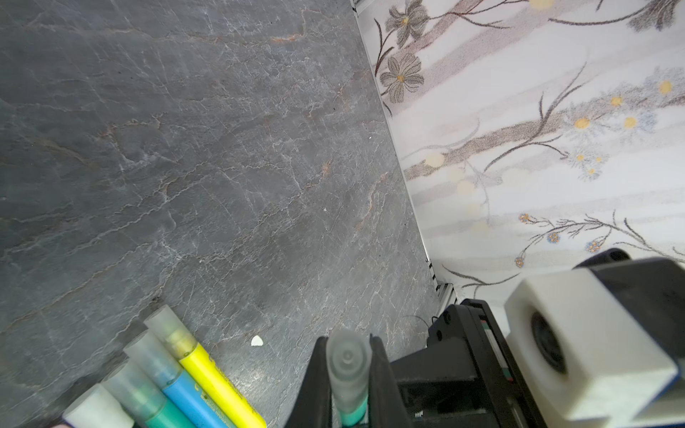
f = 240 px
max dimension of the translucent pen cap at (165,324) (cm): 3.7
